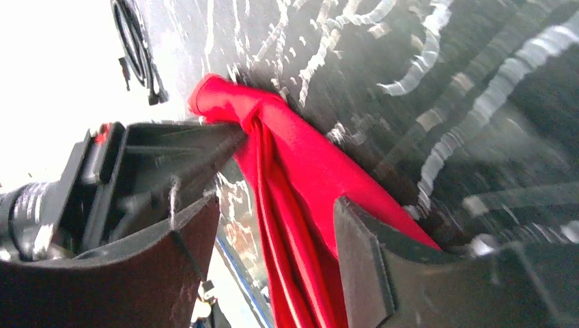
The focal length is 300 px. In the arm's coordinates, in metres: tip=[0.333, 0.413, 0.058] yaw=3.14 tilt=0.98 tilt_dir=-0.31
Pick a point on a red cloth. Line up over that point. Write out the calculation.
Red cloth: pixel (300, 173)
Where the gripper would land: (313, 183)
Error right in the image ≈ -0.012 m
Error up in the image ≈ -0.001 m
Image right, in the arm's axes = (cos(yaw), sin(yaw)) = (cos(3.14), sin(3.14)) = (-1.000, 0.002)
Image up, in the arm's axes = (-sin(yaw), cos(yaw)) = (-0.002, -1.000)
Move = error right × image right + error up × image up = -0.012 × (-1.000, 0.002) + (-0.001) × (-0.002, -1.000) = (0.012, 0.001) m
Goal = tip + move = (0.333, 0.413) + (0.012, 0.001) = (0.345, 0.414) m
Length of the move = √(0.012² + 0.001²) = 0.012 m
Lined up already (within 0.02 m)? 0.012 < 0.02, so yes
